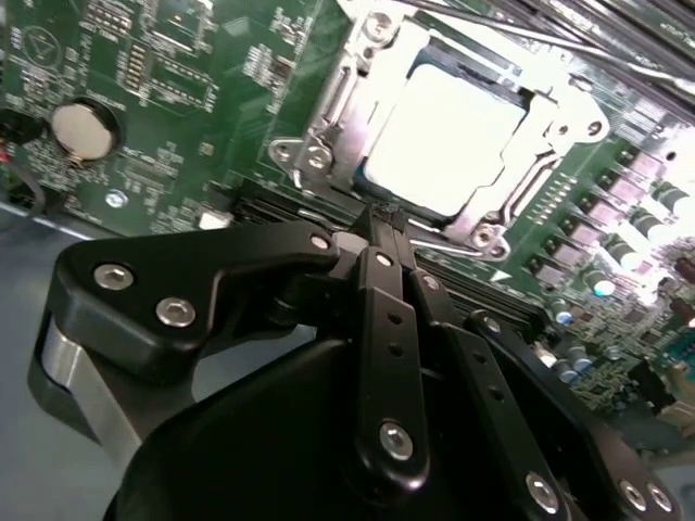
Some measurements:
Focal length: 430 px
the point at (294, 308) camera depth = 10.7 centimetres
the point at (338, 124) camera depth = 14.4 centimetres
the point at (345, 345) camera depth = 8.9 centimetres
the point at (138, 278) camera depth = 7.5 centimetres
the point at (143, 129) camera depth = 15.4 centimetres
